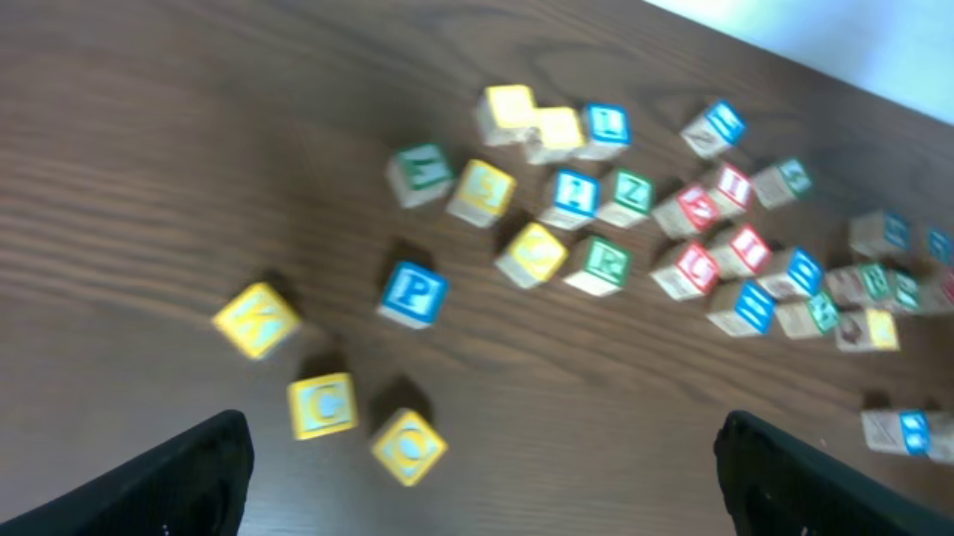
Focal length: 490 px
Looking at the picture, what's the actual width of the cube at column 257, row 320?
Approx. 3.2 centimetres

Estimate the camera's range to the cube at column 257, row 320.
Approx. 25.6 centimetres

